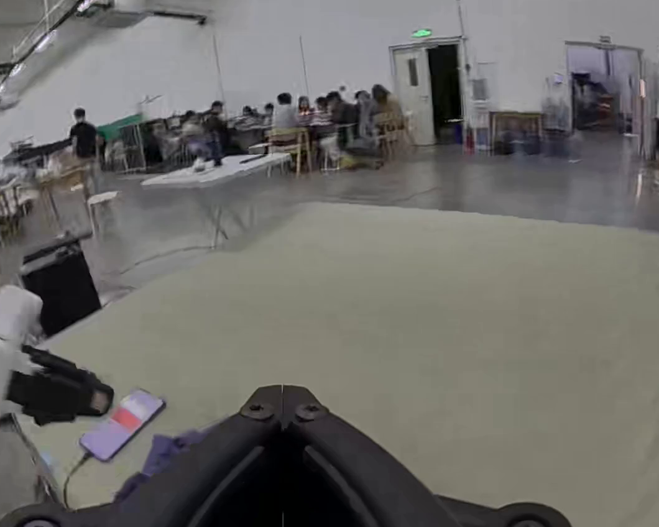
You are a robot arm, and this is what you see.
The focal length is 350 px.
> camera to point (398, 172) distance pls
Measure in meters.
around 4.7 metres
> Which is farther from the spot the photo was taken from, point (202, 124) or point (178, 183)?
point (202, 124)
> What's the camera depth reading for point (479, 153)? Measure in meters.
around 5.7 metres
